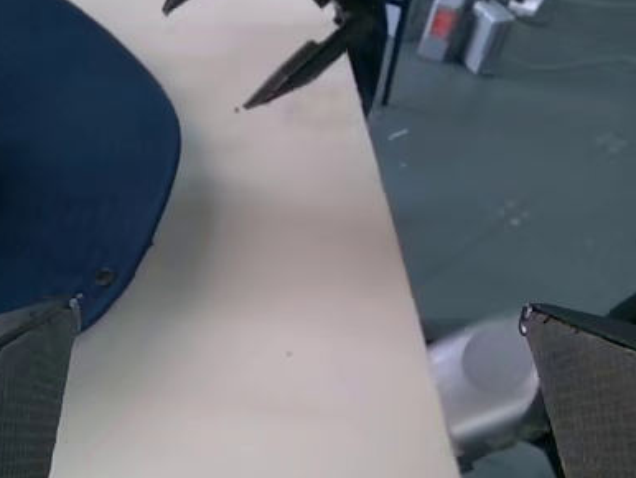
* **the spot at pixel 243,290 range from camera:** 13.0 inches.
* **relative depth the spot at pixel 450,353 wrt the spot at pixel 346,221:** 5.6 inches.
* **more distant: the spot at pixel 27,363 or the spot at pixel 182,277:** The spot at pixel 182,277.
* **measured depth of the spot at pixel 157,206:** 12.9 inches.
